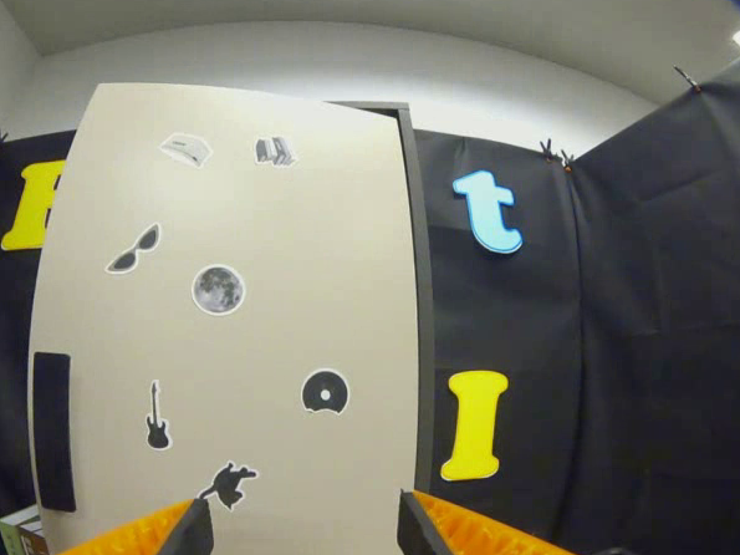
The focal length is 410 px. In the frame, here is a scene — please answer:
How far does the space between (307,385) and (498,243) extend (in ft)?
2.665

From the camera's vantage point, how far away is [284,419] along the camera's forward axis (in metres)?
0.333

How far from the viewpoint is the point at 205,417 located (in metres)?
0.306

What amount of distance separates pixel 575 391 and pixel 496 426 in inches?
10.78

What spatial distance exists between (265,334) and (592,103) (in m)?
1.831

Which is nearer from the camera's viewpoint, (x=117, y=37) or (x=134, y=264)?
(x=134, y=264)

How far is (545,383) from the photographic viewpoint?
0.947 m

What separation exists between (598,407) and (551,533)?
428mm

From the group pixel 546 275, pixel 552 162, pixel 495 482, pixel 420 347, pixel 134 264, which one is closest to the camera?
pixel 134 264

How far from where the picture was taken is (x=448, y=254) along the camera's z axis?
0.989 meters

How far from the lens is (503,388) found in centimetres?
91.7

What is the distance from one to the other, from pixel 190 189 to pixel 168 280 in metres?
0.109

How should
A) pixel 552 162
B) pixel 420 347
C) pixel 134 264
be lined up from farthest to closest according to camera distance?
pixel 552 162
pixel 420 347
pixel 134 264

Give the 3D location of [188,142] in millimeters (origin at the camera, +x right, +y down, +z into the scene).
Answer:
(-184, -169, 374)

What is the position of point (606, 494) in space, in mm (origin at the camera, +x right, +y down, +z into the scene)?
(652, 590, 758)

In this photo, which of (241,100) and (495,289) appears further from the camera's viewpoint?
(495,289)

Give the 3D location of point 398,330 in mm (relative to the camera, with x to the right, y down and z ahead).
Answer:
(29, 58, 390)

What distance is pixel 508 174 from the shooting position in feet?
3.694

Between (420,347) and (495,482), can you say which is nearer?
(420,347)

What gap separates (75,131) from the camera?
884 mm

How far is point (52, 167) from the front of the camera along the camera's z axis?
83.2 cm

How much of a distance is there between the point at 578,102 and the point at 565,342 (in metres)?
1.192

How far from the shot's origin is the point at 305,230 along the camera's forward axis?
0.395 m
